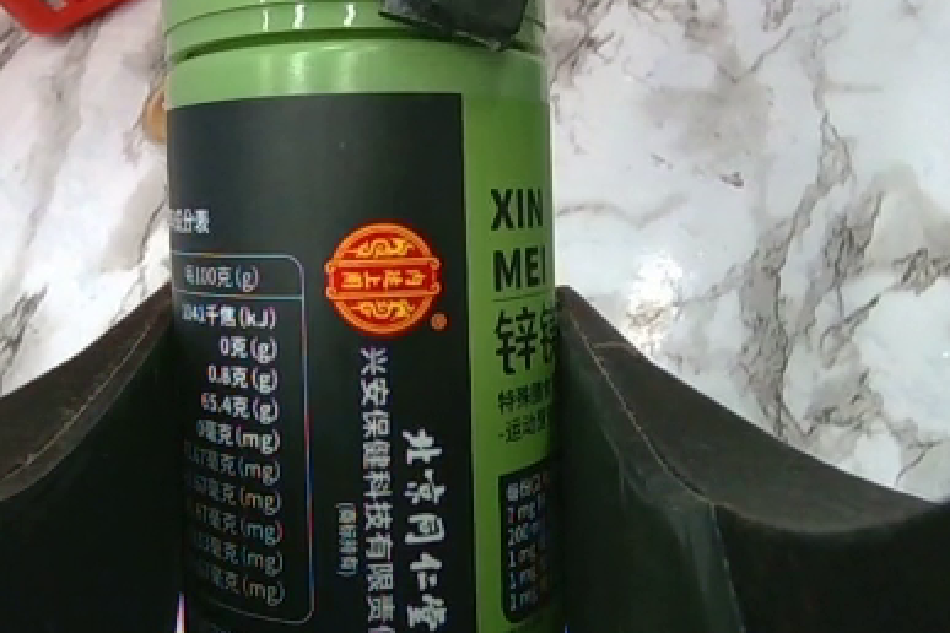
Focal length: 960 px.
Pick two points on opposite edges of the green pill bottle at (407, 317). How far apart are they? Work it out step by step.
Actual span ≈ 4.5 cm
Edges: (175, 324), (553, 314)
Apparent span = √((553 - 175)² + (324 - 314)²) = 378 px
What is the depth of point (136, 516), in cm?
10.7
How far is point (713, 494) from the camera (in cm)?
7.2
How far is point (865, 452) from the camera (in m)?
0.315
